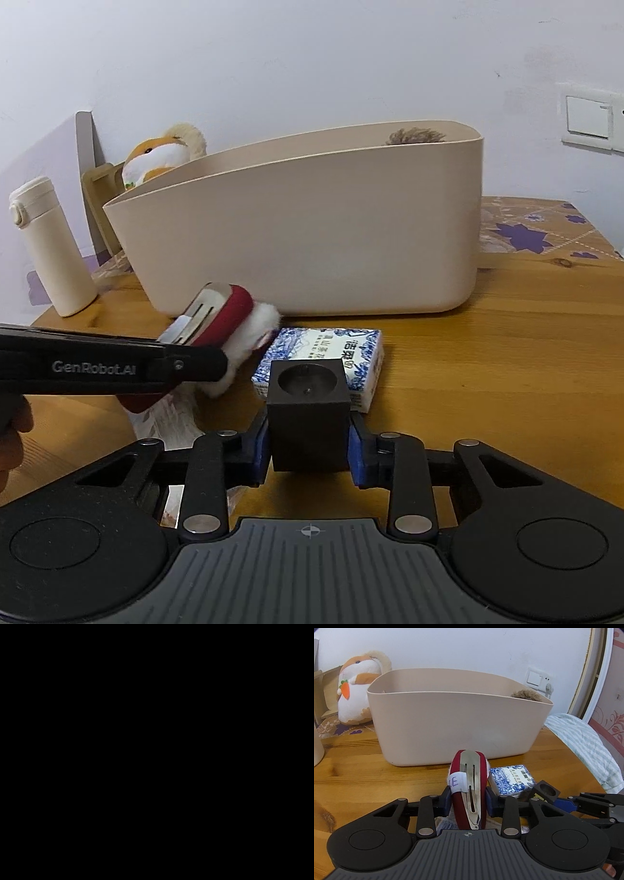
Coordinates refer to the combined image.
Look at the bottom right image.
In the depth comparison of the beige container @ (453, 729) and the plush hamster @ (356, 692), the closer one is the beige container.
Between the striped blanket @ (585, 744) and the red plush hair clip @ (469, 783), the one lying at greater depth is the striped blanket.
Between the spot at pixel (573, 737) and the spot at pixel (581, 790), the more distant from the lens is the spot at pixel (573, 737).
